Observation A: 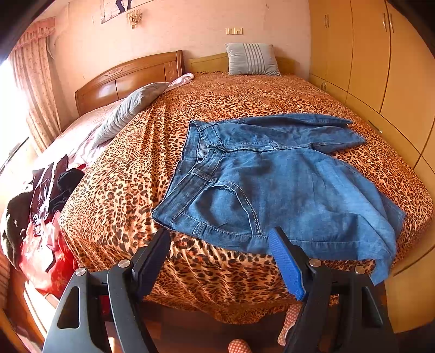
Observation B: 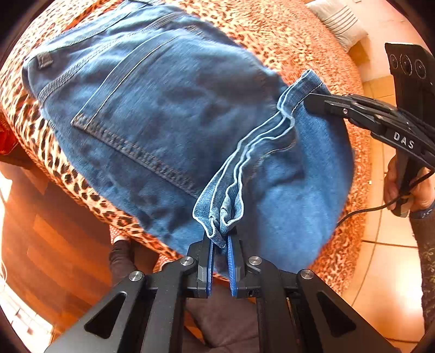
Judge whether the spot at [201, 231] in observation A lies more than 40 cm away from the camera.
no
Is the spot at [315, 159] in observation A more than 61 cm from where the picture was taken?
no
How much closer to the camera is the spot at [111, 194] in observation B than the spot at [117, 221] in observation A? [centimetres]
14.1 cm
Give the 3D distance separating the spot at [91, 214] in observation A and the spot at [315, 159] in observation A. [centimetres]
roughly 48.0 cm
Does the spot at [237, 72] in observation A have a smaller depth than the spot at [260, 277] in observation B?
no
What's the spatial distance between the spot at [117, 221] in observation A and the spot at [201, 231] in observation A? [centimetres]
roughly 16.0 cm
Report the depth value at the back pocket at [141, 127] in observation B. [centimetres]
roughly 10.9 cm
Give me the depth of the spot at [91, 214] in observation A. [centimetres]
roughly 26.4 cm
